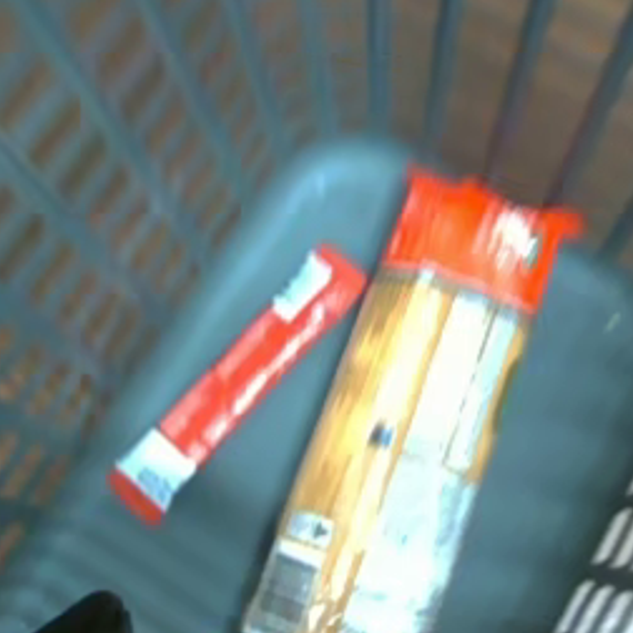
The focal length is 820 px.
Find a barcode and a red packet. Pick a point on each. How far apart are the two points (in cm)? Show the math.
Barcode: at (282, 599), depth ≈ 36.2 cm
Red packet: at (169, 453), depth ≈ 38.8 cm
Difference across the image ≈ 8.4 cm
Depth difference = 38.8 − 36.2 = 2.6 cm
Total distance = √(difference across the image² + depth difference²) = √(8.4² + 2.6²) = 8.8 cm
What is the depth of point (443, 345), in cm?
37.3
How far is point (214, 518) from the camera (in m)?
0.391
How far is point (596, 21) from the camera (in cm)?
28.7
